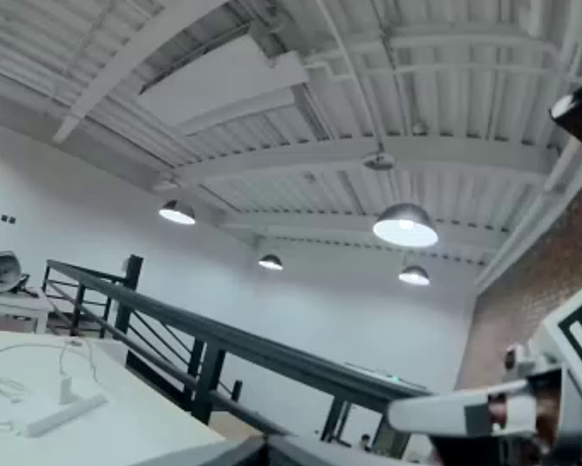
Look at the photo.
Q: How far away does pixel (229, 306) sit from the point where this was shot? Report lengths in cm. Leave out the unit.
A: 568.1
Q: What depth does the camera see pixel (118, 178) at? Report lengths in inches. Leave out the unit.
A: 144.4
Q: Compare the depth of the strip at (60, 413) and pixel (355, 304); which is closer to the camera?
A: strip at (60, 413)
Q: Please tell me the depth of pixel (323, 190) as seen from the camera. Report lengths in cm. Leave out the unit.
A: 381.5
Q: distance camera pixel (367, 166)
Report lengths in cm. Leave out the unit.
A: 211.8
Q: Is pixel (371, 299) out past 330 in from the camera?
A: no
